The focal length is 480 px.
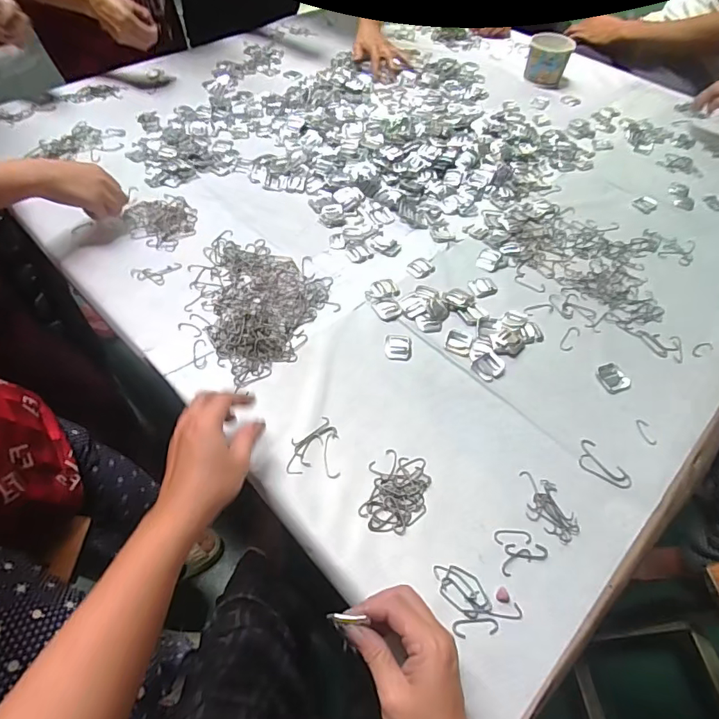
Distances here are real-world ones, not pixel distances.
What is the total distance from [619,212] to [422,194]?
320 millimetres

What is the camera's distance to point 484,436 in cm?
50.7

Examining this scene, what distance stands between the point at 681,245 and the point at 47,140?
1.060 m

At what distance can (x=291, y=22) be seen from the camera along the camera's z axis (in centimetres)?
123.2

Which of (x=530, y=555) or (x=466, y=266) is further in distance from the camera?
(x=466, y=266)

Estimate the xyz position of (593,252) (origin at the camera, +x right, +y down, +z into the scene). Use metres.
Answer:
(0.345, -0.157, 0.702)

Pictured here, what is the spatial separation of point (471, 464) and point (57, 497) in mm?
464

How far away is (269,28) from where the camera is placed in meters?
1.207

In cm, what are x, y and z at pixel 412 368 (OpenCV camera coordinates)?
(6.2, 1.0, 56.3)

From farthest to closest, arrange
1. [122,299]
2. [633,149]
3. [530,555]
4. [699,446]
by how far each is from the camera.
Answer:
[633,149] → [122,299] → [699,446] → [530,555]

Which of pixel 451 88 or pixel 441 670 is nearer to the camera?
pixel 441 670

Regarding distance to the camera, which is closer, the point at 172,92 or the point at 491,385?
the point at 491,385

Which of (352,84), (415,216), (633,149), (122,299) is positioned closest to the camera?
(122,299)

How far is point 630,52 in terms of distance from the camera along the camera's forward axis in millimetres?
1274

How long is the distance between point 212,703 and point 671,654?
3.799 feet

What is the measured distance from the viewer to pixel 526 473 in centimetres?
48.5

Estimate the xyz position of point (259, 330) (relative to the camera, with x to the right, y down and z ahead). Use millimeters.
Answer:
(-118, -35, 567)

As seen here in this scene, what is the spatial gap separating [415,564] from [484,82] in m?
1.021

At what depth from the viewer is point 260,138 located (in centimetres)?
86.9

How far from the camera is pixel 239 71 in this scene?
3.418 ft

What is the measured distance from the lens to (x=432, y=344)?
582 millimetres

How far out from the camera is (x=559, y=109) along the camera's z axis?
976mm

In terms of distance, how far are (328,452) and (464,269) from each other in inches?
13.19
